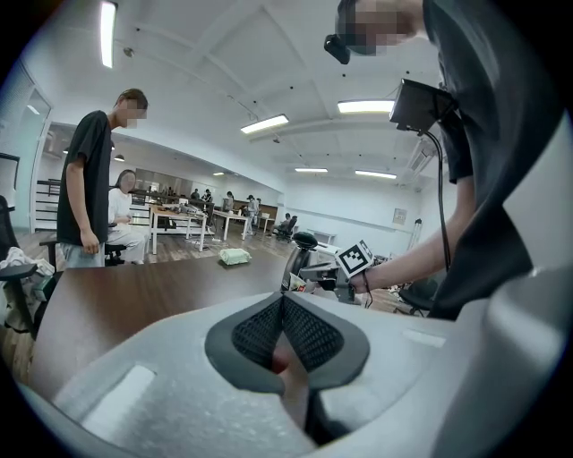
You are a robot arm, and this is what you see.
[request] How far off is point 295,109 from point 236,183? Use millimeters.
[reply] My estimate is 4463 millimeters.
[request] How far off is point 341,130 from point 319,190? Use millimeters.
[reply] My estimate is 2953 millimeters.
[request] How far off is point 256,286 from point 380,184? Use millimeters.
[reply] My estimate is 5569 millimeters.
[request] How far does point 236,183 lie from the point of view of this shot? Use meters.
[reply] Somewhere near 6.19 meters.
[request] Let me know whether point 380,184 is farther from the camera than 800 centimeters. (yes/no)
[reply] No.
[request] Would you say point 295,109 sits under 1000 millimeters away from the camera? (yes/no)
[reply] No.
